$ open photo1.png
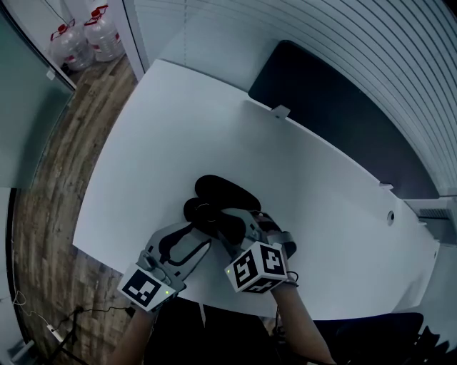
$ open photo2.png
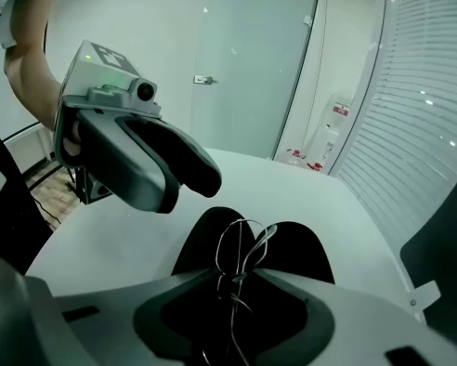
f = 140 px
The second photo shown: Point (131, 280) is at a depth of ninety-eight millimetres.
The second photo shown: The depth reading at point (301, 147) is one thousand three hundred sixty-two millimetres.
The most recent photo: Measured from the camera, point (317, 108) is one thousand one hundred fifty-eight millimetres away.
